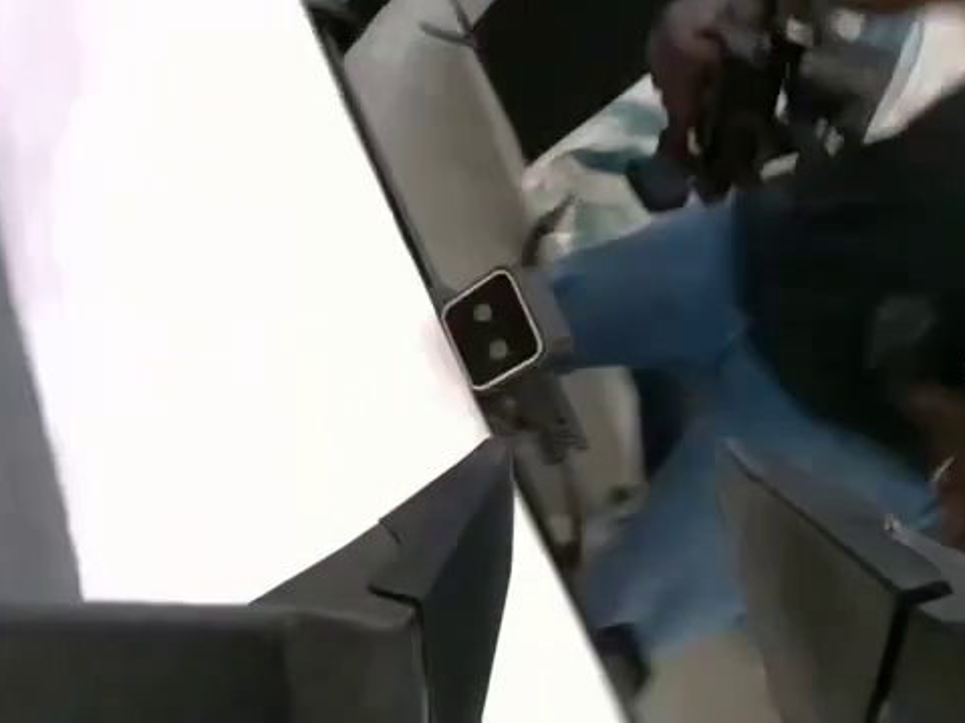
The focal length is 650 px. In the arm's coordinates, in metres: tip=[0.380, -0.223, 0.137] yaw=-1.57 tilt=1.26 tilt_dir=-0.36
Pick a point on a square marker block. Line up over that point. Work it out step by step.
Square marker block: pixel (494, 329)
Going straight down, the gripper lands at: (236, 668)
Gap right in the picture ≈ 0.052 m
Gap up in the picture ≈ 0.150 m
Picture right, in the arm's axes = (cos(yaw), sin(yaw)) = (cos(-1.57), sin(-1.57)) = (0.001, -1.000)
Picture up, in the arm's axes = (-sin(yaw), cos(yaw)) = (1.000, 0.001)
Move = gap right * picture right + gap up * picture up = 0.052 * (0.001, -1.000) + 0.150 * (1.000, 0.001) = (0.150, -0.052) m
New position = tip + move = (0.380, -0.223) + (0.150, -0.052) = (0.530, -0.275) m
Distance to move = sqrt(0.150^2 + (-0.052)^2) = 0.159 m
Lined up before moving (within 0.02 m)? 0.159 >= 0.02, so no
